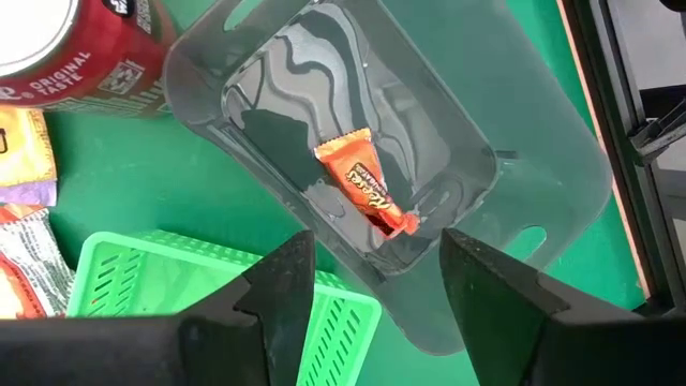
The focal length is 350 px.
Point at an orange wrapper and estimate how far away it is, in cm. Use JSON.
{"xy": [346, 154], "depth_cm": 21.4}
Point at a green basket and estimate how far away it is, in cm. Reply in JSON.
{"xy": [146, 273], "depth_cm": 21.9}
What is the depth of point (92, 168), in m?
0.20
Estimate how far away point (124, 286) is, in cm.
19.9
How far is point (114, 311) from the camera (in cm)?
19.6
